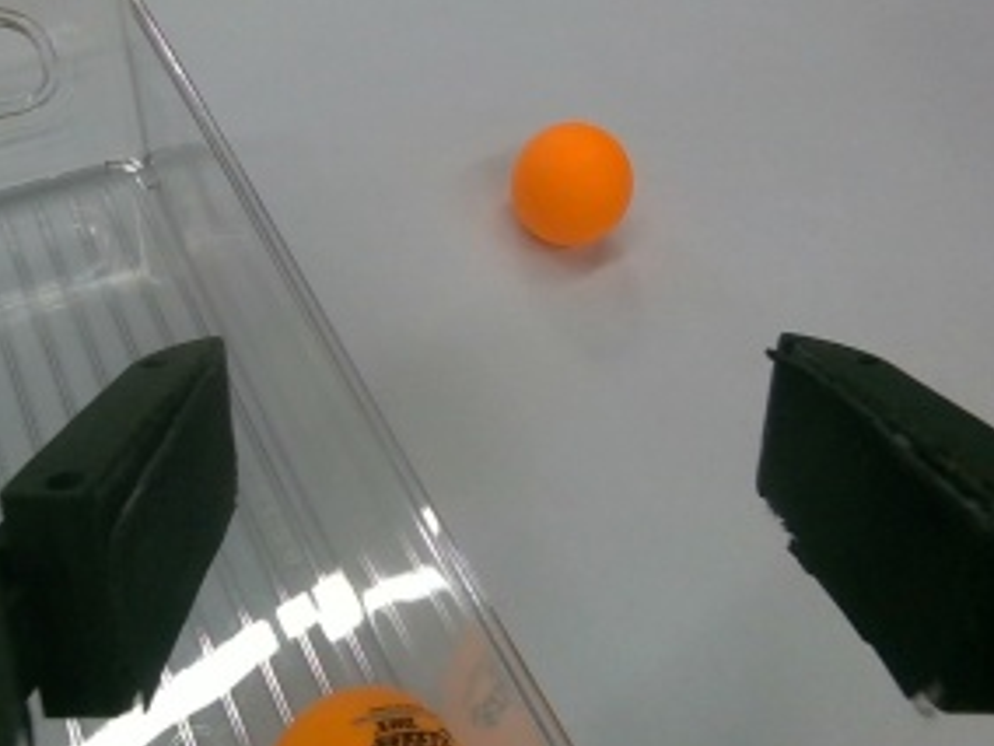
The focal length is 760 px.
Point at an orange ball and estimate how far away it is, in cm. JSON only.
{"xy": [575, 173], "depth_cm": 23.6}
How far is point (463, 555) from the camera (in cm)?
19.7
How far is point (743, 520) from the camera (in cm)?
21.5
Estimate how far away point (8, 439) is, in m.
0.196
